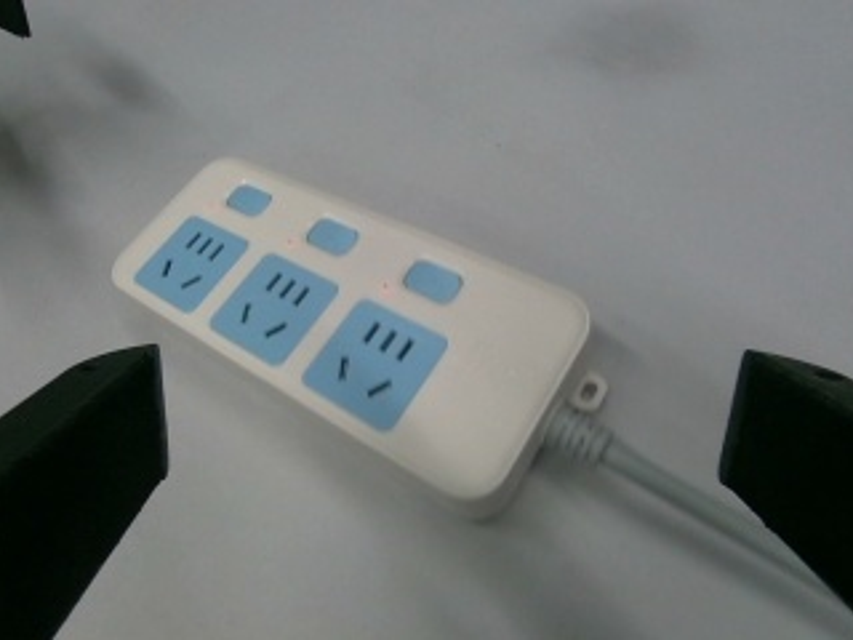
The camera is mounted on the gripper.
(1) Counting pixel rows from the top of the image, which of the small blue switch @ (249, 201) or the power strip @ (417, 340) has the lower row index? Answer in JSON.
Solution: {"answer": "the small blue switch"}
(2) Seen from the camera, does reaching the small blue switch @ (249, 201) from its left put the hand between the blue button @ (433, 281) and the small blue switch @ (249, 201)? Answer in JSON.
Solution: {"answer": "no"}
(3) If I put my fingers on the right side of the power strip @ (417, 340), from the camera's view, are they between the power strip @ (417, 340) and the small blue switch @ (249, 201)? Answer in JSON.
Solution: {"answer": "no"}
